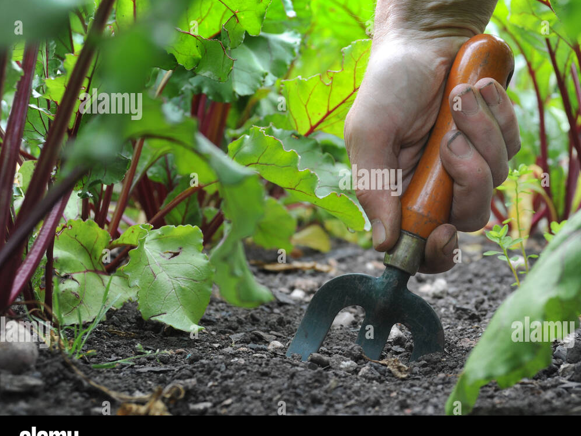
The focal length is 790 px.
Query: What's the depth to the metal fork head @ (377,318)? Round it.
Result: about 18 in
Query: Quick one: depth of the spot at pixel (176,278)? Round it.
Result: about 19 in
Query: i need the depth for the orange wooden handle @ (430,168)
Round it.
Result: about 18 in
